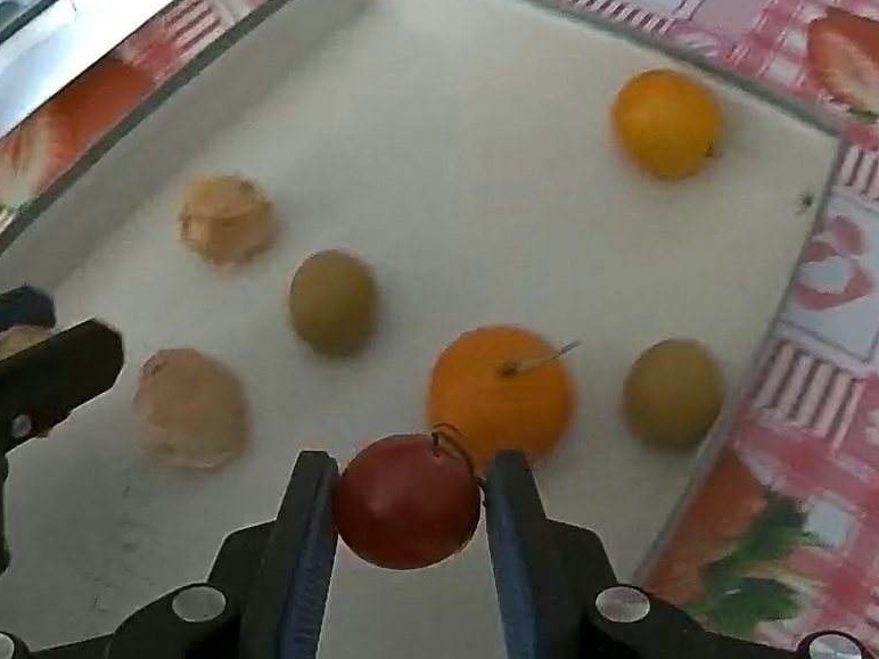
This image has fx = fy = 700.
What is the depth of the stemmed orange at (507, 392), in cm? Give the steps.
Real size ≈ 3.5 cm
Endpoints: (425, 407), (572, 382)
Apparent size = √((572 − 425)² + (407 − 382)²) = 149 px
Depth = focal length × real size ÷ apparent size = 700 × 3.5 ÷ 149 = 16.4 cm
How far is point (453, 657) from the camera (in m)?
0.152
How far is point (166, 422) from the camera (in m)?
0.171
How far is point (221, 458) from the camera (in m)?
0.178
